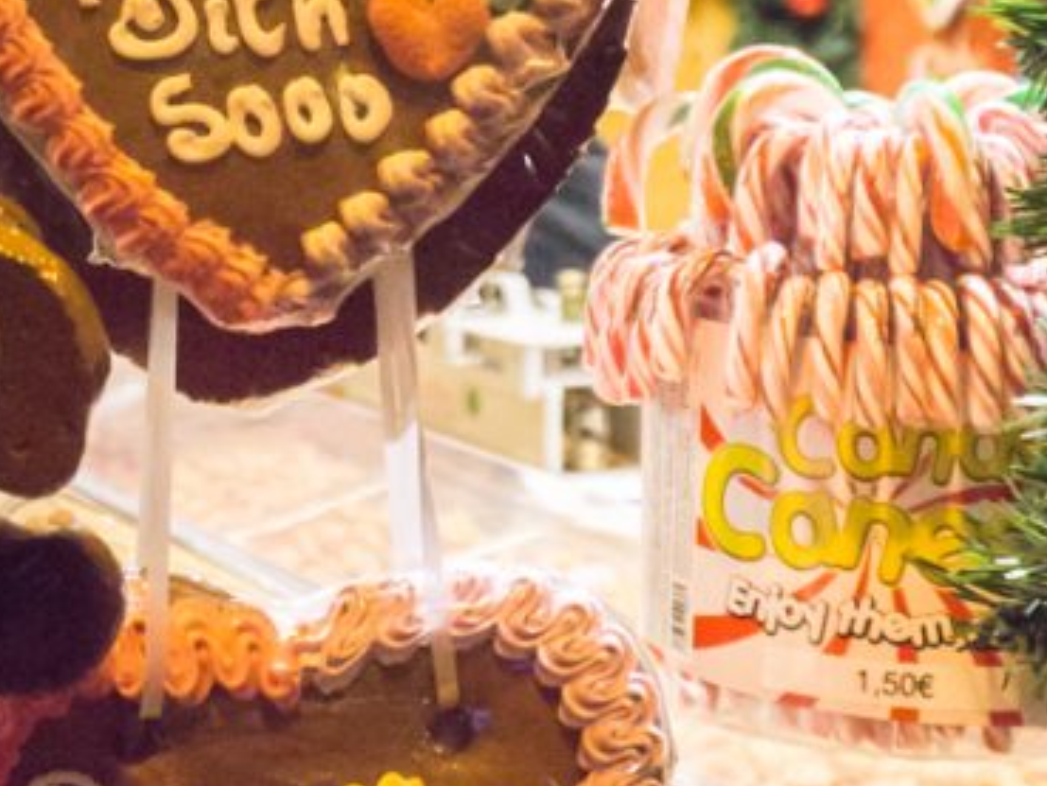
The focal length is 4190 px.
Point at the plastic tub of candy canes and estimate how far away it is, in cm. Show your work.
Location: (832, 398)
Edge pixels: (801, 55), (855, 742)
Size in the image = sqrt((855 - 801)**2 + (742 - 55)**2) = 689 px
Actual size ~ 20.4 cm
Distance = focal length * actual size / size in the image = 4190 * 20.4 / 689 = 124.1 cm
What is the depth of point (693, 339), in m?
1.272
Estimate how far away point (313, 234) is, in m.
0.997
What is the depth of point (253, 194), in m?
1.000
